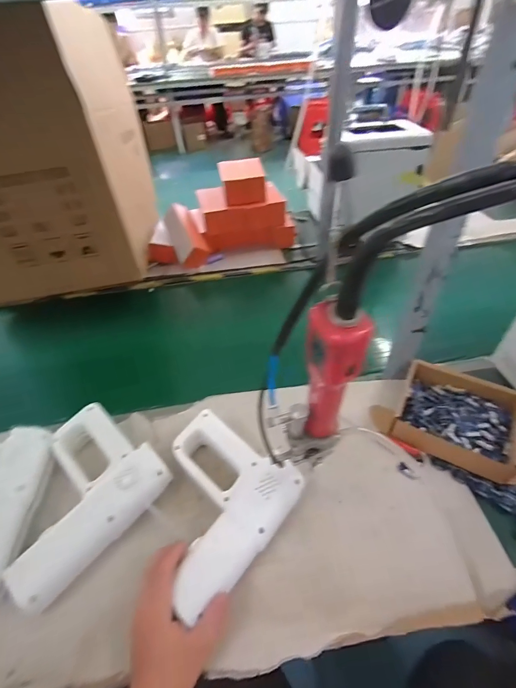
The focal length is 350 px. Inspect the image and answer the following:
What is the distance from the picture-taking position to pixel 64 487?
0.522 meters

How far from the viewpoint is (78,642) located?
0.388 metres

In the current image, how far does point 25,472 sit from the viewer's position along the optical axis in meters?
0.477

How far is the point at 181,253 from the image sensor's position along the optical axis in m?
0.986

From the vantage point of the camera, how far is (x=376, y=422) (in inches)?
23.03

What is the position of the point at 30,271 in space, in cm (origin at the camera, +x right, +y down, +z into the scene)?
(-50.0, -15.9, 76.2)

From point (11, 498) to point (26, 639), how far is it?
6.20 inches

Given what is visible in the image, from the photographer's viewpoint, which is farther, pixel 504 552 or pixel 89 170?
pixel 89 170

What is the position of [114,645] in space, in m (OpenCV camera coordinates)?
(-0.163, 0.340, 0.391)

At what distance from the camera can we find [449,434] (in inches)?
20.31

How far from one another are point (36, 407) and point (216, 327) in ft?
1.732

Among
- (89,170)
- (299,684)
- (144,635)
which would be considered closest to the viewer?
(144,635)

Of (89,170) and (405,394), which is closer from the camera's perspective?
(405,394)

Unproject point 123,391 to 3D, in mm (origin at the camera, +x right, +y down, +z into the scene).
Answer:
(-287, 101, 740)

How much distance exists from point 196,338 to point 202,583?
1.876ft

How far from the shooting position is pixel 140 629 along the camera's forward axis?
1.173ft

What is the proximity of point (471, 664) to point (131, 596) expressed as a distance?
58.2 centimetres

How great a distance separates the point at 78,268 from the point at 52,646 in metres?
0.670

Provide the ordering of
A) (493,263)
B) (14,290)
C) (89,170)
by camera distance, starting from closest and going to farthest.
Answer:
(89,170) → (14,290) → (493,263)

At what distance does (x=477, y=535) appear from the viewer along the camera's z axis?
17.54 inches

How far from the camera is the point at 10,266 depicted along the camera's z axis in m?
0.745

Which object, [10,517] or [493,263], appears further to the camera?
[493,263]

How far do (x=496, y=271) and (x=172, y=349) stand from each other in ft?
3.486
